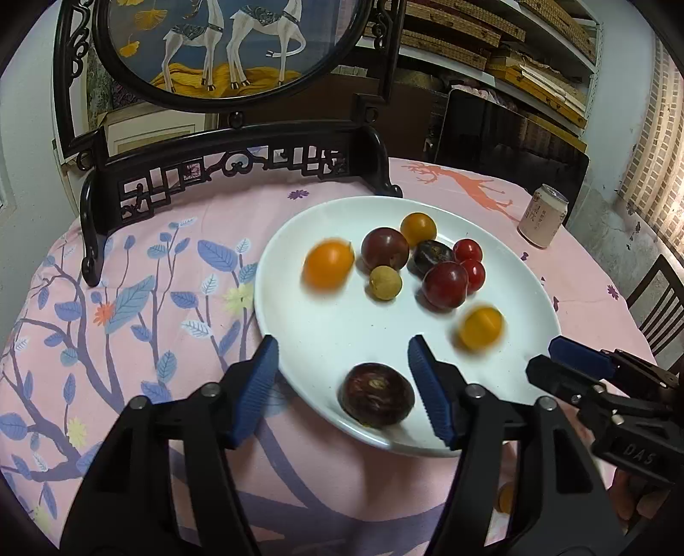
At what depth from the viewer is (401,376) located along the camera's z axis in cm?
13.6

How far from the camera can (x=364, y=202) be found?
0.27 m

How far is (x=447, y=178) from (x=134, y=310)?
0.51 meters

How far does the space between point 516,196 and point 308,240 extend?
1.655 feet

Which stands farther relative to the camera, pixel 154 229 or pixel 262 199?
pixel 262 199

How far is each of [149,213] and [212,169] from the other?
3.63 inches

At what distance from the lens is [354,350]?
17.0 centimetres

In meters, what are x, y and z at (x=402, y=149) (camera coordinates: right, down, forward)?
(0.249, -0.500, 0.985)

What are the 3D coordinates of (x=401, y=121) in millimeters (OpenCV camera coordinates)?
(234, -596, 909)

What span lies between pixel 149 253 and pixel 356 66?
1.03 m

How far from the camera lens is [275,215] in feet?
0.92

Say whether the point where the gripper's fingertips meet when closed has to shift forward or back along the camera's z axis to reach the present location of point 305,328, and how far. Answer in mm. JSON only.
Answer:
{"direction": "forward", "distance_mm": 43}

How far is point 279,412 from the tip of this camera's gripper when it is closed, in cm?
6.1

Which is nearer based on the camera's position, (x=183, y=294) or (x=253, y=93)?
(x=183, y=294)

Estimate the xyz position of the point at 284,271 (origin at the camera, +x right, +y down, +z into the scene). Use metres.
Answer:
(-0.043, 0.000, 0.193)

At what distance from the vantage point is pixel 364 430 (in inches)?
4.12

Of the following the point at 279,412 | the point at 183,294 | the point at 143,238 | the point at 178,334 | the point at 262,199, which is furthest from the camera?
the point at 262,199

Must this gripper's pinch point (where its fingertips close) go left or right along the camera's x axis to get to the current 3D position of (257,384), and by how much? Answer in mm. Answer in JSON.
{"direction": "left", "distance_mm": 31}

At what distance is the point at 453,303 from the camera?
0.19 m

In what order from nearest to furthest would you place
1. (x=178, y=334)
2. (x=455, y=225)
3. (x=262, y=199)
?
(x=178, y=334) < (x=455, y=225) < (x=262, y=199)

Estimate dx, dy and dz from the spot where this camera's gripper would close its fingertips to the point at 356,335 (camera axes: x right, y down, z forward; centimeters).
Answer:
(1.0, 1.0, 4.9)

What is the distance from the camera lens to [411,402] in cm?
12.5

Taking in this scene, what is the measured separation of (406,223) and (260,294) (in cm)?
16.0

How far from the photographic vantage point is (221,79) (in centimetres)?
19.1

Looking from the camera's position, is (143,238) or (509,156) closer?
(143,238)

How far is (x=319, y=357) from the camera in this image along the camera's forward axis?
16.1 cm

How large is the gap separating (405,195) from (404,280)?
0.18 metres
